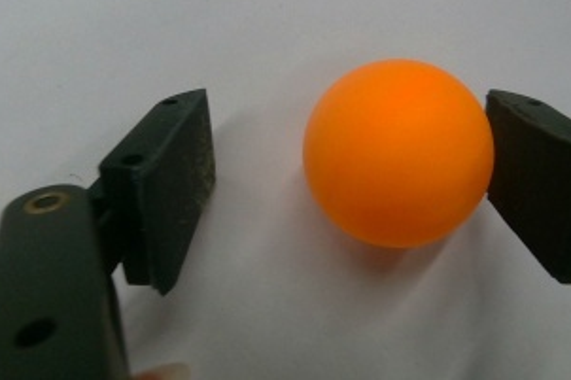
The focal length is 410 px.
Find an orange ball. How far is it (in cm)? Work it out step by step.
Pixel: (397, 150)
Opposite edges: (331, 220), (464, 87)
Apparent span = sqrt((464 - 331)^2 + (220 - 87)^2) = 188 px
Physical span ≈ 3.6 cm
Depth = focal length * physical span / apparent span = 410 * 3.6 / 188 = 7.9 cm
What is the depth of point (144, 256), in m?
0.066
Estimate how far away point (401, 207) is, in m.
0.074
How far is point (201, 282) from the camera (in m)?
0.091
